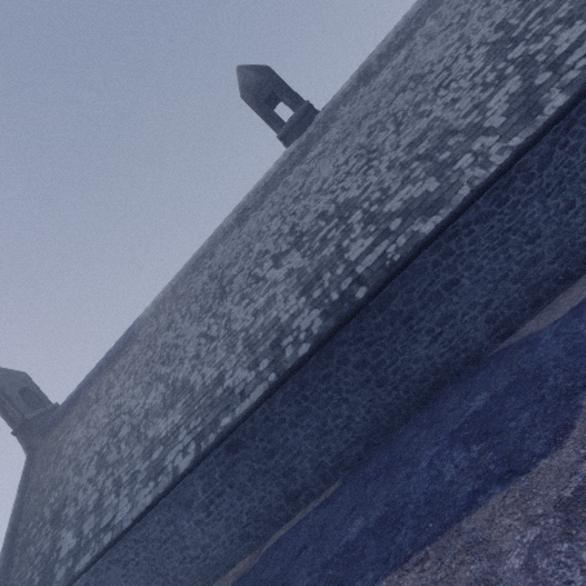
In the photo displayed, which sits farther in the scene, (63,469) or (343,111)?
(63,469)

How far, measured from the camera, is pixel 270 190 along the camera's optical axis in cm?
1635

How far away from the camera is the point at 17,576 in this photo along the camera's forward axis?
1529 centimetres

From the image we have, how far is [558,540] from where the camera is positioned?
411cm

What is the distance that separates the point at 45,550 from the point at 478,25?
22.1m

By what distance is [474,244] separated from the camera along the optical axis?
364 inches

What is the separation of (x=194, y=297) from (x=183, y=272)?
2.26m

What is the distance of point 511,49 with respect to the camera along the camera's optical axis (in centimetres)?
1030

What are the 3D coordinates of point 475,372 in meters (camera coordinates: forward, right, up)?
(9.18, 4.05, -1.75)

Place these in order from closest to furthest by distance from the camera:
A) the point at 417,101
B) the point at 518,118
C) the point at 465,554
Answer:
1. the point at 465,554
2. the point at 518,118
3. the point at 417,101

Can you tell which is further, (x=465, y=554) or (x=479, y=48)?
(x=479, y=48)

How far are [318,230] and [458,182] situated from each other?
437 centimetres

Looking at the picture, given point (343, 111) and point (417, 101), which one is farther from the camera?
point (343, 111)

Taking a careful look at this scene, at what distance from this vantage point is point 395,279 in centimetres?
976

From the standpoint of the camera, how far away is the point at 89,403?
1812cm

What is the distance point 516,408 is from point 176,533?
10060mm

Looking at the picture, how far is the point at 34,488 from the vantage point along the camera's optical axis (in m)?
17.9

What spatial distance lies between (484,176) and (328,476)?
814 cm

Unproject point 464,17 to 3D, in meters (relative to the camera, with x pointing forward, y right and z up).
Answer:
(12.59, 5.28, 8.52)

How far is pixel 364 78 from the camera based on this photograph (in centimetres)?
1528

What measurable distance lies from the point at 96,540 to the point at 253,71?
17.6 metres

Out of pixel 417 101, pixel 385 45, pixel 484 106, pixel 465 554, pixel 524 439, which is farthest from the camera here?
pixel 385 45

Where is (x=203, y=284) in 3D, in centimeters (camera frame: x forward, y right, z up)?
(1622, -353, 34)
